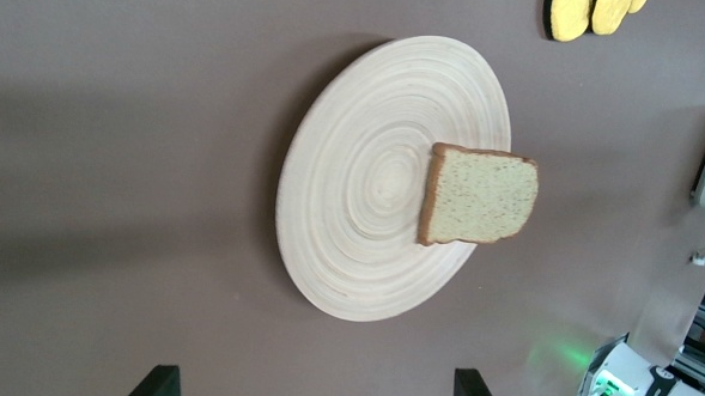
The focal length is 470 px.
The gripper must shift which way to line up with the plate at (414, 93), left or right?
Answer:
right
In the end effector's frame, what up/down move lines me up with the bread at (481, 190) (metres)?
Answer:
up by 0.042 m
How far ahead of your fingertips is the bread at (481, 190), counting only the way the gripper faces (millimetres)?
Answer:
363 mm
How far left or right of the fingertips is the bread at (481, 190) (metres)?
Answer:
right by 0.160 m
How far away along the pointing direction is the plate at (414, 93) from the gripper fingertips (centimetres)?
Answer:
30.4 cm
